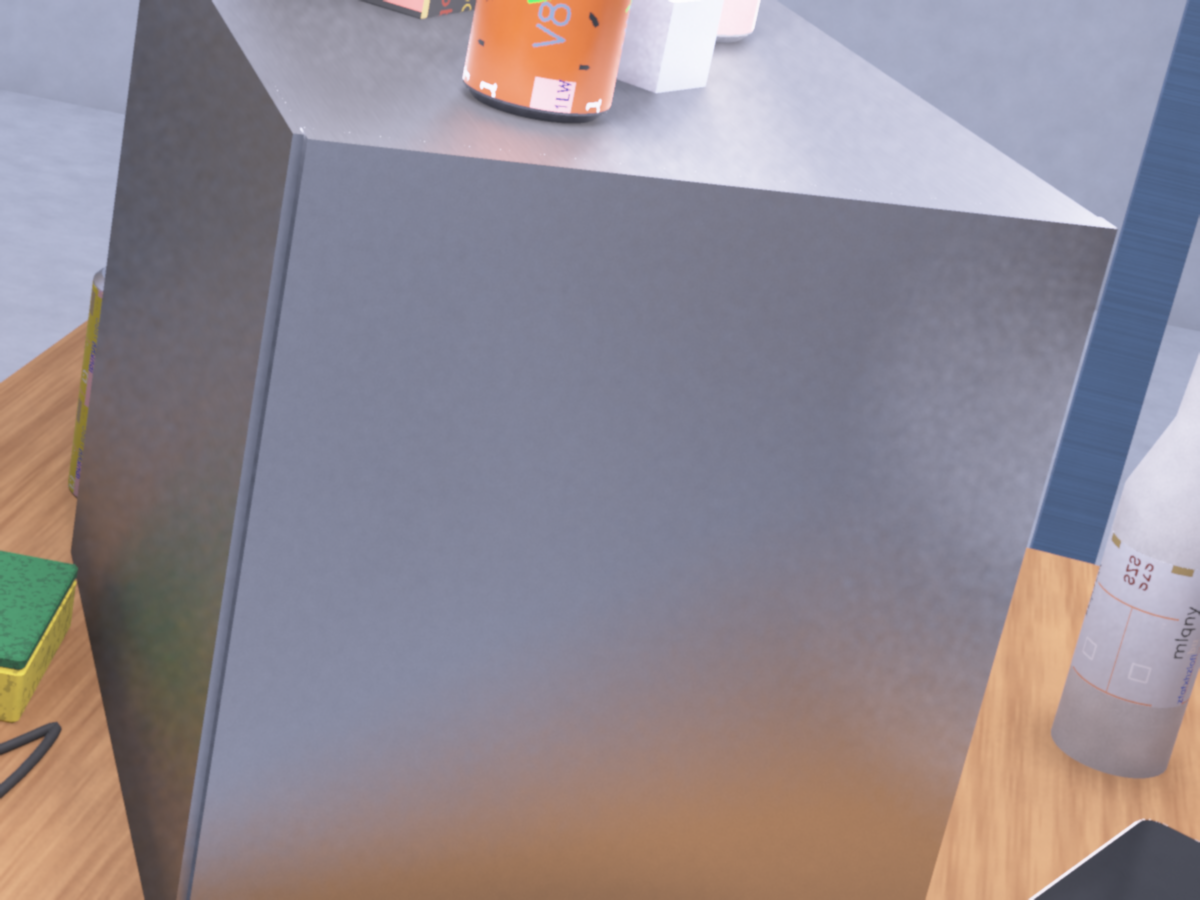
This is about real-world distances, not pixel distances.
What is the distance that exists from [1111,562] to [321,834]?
470 millimetres

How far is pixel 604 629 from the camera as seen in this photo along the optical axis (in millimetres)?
843

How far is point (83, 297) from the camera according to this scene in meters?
3.48

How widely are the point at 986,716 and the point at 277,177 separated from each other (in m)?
0.58

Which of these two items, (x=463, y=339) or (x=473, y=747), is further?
(x=473, y=747)

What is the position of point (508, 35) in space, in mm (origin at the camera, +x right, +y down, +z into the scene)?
(-31, -142, 809)

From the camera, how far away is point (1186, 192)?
2.96 meters

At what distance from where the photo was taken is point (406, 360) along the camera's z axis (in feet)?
2.55

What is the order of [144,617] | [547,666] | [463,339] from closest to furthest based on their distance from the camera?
[463,339] → [547,666] → [144,617]

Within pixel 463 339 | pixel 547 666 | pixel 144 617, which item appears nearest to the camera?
pixel 463 339

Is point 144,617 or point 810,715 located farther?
point 144,617

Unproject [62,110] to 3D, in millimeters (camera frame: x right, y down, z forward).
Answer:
(-996, -629, 4383)

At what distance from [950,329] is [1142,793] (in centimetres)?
40.9

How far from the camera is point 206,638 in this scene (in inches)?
32.41

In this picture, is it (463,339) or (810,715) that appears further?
(810,715)

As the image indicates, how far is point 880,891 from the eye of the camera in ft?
3.05

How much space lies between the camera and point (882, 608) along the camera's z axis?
2.870 feet

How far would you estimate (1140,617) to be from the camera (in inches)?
44.83

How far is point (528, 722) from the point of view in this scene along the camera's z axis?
0.85 metres

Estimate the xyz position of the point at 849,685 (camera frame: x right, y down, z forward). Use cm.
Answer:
(9.3, 8.8, 88.5)

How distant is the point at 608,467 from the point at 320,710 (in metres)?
0.13

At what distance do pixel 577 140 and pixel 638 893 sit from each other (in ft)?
0.95

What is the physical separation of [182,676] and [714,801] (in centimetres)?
20.3
